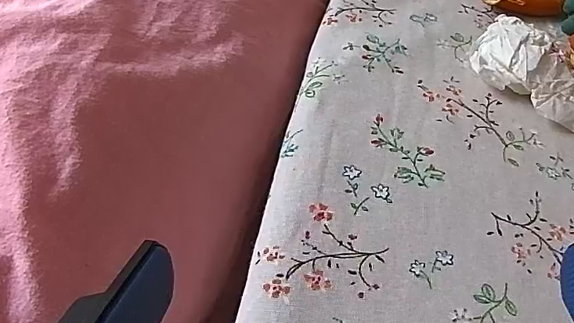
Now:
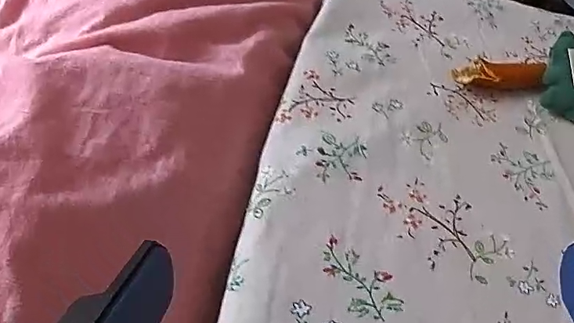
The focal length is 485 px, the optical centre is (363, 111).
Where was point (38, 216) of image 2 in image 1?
[106, 80]
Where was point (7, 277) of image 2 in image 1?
[69, 136]
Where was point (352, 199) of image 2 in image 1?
[395, 87]
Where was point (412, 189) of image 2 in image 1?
[448, 84]
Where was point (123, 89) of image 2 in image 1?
out of view
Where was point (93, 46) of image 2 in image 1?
out of view
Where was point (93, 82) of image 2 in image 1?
out of view
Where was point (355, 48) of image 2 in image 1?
out of view
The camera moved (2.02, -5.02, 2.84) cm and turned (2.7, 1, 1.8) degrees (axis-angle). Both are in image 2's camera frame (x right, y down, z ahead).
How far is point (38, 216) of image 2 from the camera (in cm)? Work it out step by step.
In image 1: (106, 80)
Lens distortion: too large to triangulate
Depth ≈ 18.7 cm
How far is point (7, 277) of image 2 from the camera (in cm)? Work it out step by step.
In image 1: (69, 136)
Lens distortion: too large to triangulate
Depth ≈ 16.5 cm
